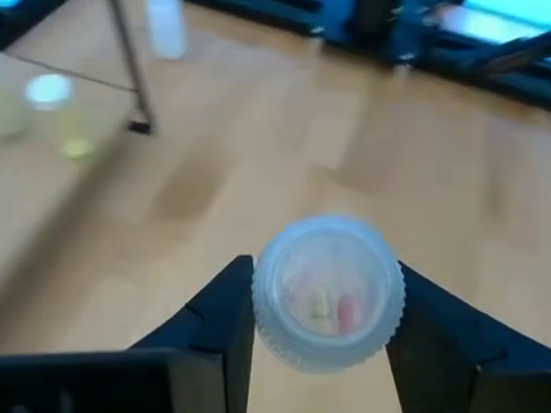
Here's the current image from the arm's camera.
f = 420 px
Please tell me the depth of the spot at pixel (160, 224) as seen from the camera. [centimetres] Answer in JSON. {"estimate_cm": 35.1}
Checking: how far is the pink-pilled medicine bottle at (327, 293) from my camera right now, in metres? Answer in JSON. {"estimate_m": 0.087}
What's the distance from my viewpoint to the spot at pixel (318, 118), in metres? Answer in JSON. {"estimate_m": 0.436}
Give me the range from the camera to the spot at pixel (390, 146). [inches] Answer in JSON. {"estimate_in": 16.6}
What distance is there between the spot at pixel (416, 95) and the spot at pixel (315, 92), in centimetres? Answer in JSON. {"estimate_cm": 11.8}
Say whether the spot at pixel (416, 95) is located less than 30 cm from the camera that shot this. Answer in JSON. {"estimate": false}
